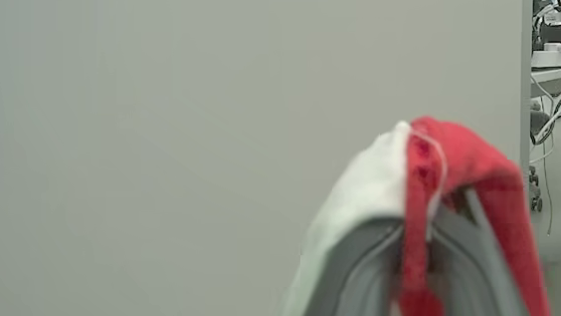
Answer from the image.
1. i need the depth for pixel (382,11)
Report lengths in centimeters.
52.3 cm, roughly.
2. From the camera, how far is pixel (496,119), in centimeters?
Roughly 64.0 cm.
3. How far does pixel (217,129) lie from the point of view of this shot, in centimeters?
I'd estimate 47.0 cm.
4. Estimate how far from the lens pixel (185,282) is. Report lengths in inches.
Depth: 19.2 in.
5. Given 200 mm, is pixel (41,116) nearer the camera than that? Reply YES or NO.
NO.
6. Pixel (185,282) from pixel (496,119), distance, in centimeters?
My estimate is 44.7 cm.
